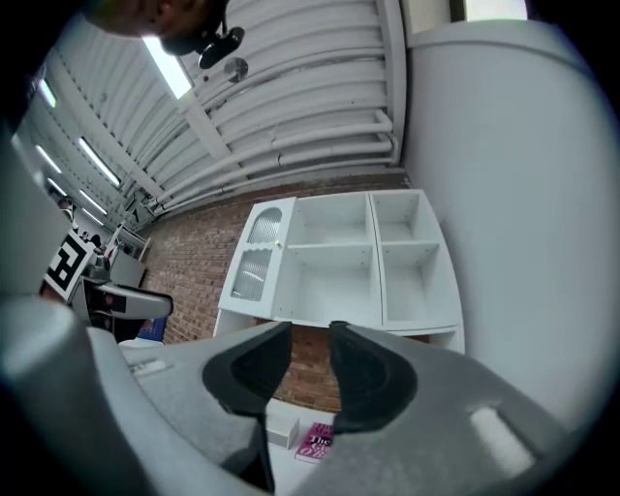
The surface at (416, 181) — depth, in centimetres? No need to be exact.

104 centimetres

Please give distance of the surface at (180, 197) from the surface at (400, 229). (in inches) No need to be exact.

111 inches

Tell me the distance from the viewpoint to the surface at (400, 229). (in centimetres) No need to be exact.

84 centimetres

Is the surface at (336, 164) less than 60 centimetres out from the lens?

no

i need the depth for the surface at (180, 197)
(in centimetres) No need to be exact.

174 centimetres

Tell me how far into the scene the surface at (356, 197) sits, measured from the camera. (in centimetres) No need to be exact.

76 centimetres

